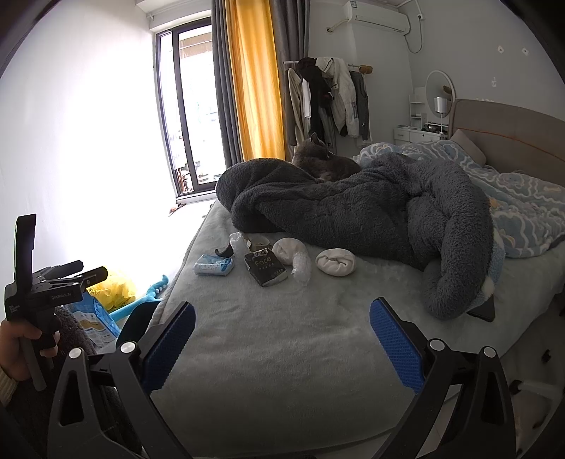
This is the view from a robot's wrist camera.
Prompt: Where in the image can you see a blue tissue pack?
Response: 214,265

Prompt: Distance of the grey bed at 283,353 from the lens (centimetres)? A rough figure will do. Answer in a sentence.
Response: The grey bed at 283,353 sits about 25 cm away.

Prompt: What's the spatial distance between the cat at 323,161 and the surface at 211,165 (centimetres)? A rough figure will do. Tell me briefly.
Response: Somewhere around 203 cm.

Prompt: Hey, which is nearer the camera, the grey fleece blanket at 353,215 or the surface at 352,79? Answer in a sentence.
Response: It's the grey fleece blanket at 353,215.

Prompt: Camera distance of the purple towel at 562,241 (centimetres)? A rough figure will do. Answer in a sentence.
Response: I can't find the purple towel in this picture.

